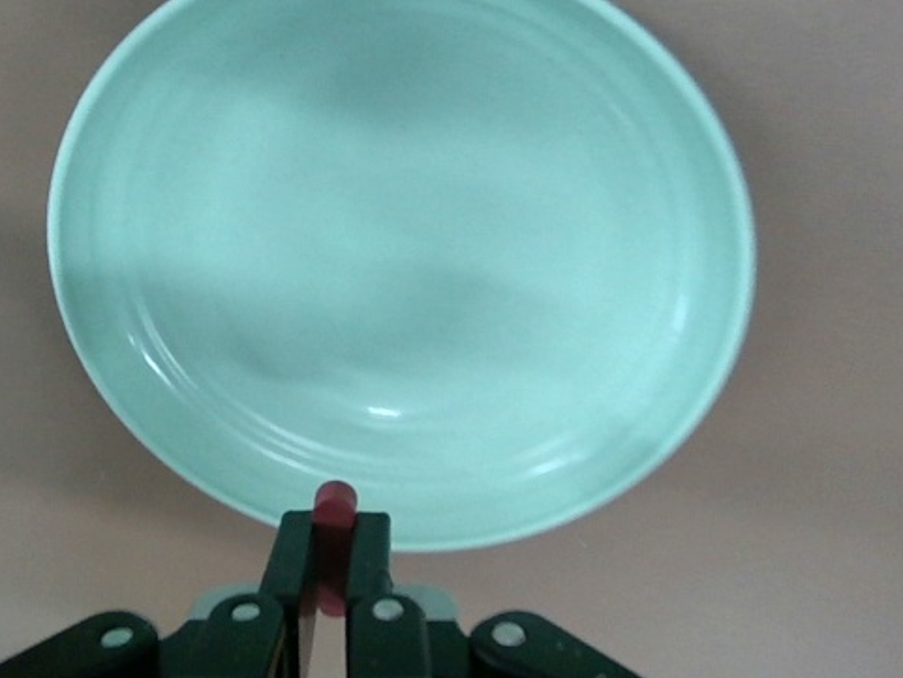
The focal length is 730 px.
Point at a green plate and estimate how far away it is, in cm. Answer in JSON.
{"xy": [400, 237], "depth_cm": 22.2}
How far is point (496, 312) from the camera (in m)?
0.232
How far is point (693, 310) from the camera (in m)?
0.208
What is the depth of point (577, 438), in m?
0.241
